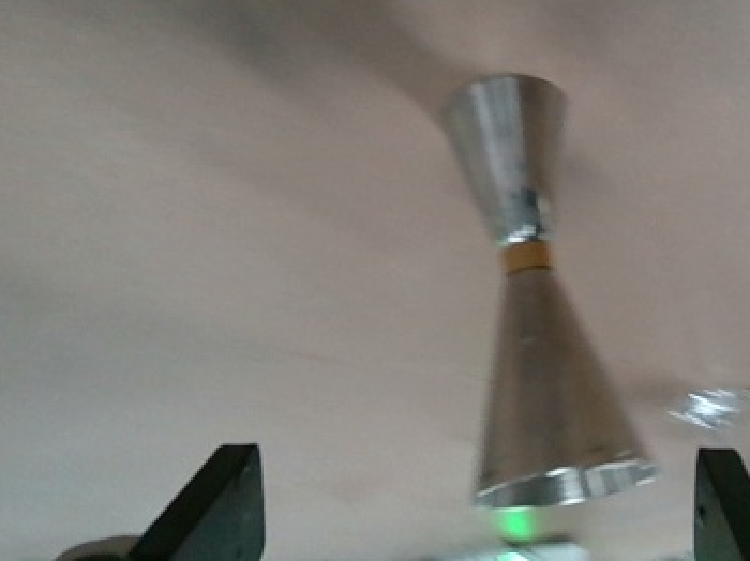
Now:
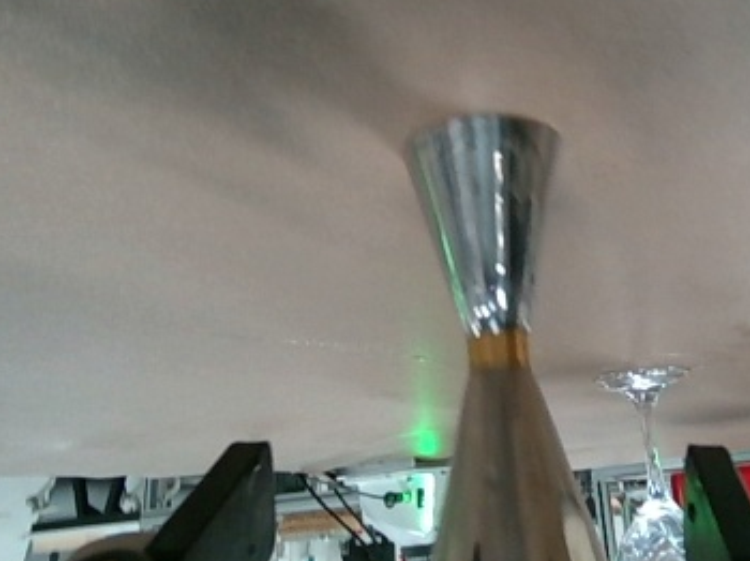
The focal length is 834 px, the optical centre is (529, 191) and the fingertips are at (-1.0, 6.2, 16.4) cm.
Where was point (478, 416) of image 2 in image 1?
[513, 325]
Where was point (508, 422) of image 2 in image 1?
[543, 327]
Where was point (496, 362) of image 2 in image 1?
[525, 265]
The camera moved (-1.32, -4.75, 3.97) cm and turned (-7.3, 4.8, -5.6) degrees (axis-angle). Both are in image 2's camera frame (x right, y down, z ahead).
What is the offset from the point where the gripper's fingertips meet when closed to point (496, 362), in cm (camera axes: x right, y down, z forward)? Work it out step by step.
Same point in image 1: (525, 265)
Lens distortion: small
With the camera's turn undone = (525, 265) rotated by (7.3, -4.8, 5.6) degrees = (453, 155)
Disparity in y = 155 − 362 = -207 px
Pixels from centre = 155 − 191 = -36 px
Depth = (focal length × move down − pixels from centre × move ahead) / disparity = (834 × (-4.75) − (-36) × 3.97) / (-207) = (-3961.5 − (-142.92)) / (-207) = -3818.58 / (-207) = 18.4 cm
Right of the camera = (x − centre x) × depth / focal length = (496 − 529) × 18.4 / 834 = -0.7 cm
Down from the camera = (y − centre y) × depth / focal length = (362 − 191) × 18.4 / 834 = 3.8 cm
Offset = (right, down, depth) − fingertips = (-0.7, 3.8, 18.4) − (-1.0, 6.2, 16.4) = (0.3, -2.4, 2.0) cm
Would the fingertips close on that exact spot? no
